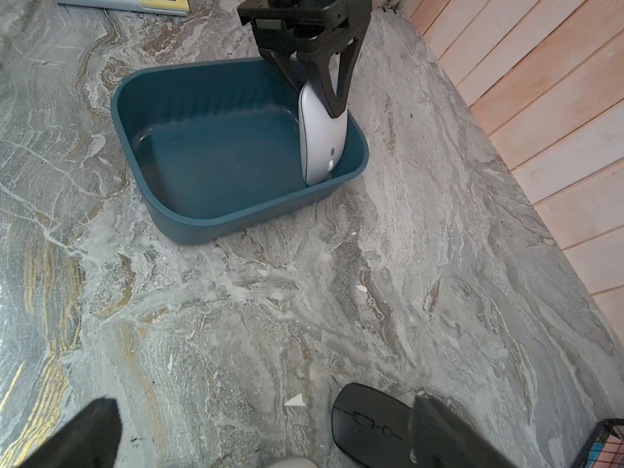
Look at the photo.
- How far forward must the end effector still travel before its fingertips draw even with the white mouse located at column 321, row 130? Give it in cm. Round it. Use a full sentence.
- Along the tool axis, the white mouse located at column 321, row 130 sits beyond the tool tip by 25 cm.
- How far is the dark teal storage box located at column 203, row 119 from where the picture was taken? Give it in cm. Round it. Use a full sentence.
- In this image, the depth of the dark teal storage box is roughly 38 cm.
- How much left-right adjustment before the fingers are lined up with the dark teal storage box? Give it in cm. Round it. Use a full sentence.
- To line the gripper up with the dark teal storage box, it needs to move 8 cm to the left.
- Is the white mouse located at column 321, row 130 positioned to the left or right of the gripper in this frame? Use a full sentence.
- In this image, the white mouse located at column 321, row 130 sits on the gripper's right.
